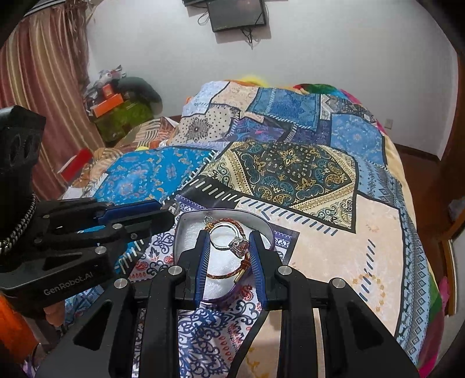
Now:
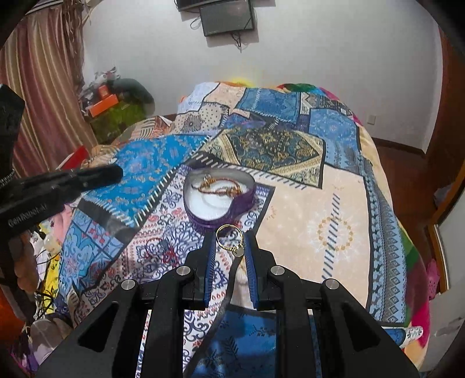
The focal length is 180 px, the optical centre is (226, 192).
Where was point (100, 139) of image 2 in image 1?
[106, 138]
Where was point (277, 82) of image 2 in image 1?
[291, 80]
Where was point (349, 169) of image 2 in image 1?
[383, 200]
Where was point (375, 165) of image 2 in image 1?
[403, 183]
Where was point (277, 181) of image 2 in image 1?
[302, 223]
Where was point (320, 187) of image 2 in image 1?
[353, 231]
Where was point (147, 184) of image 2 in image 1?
hidden
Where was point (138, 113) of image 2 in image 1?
[144, 114]
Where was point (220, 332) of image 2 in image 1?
out of view
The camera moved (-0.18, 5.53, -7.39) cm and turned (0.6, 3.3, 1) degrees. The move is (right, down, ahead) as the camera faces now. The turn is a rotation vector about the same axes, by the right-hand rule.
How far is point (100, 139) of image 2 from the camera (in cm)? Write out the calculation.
Match in image 1: (106, 138)
Lens distortion: too large to triangulate
Depth by eye: about 145.7 cm
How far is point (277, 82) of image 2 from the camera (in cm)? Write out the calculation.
Match in image 1: (291, 80)
Lens distortion: too large to triangulate
Depth by eye: about 121.2 cm
